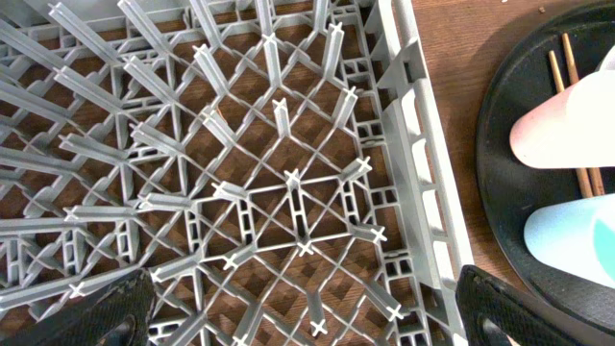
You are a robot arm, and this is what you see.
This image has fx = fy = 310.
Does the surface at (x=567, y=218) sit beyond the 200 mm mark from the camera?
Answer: Yes.
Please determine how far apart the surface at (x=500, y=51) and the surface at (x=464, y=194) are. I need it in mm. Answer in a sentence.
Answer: The distance separating the surface at (x=500, y=51) and the surface at (x=464, y=194) is roughly 168 mm.
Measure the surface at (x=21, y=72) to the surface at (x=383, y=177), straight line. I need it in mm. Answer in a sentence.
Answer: A string stretched from the surface at (x=21, y=72) to the surface at (x=383, y=177) would measure 386 mm.
